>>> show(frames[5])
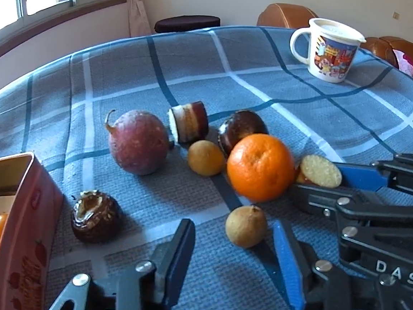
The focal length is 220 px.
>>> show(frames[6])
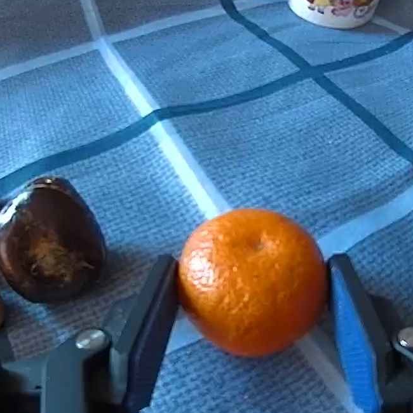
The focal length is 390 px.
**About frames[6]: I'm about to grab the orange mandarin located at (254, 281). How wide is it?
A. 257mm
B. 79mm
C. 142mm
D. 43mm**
D

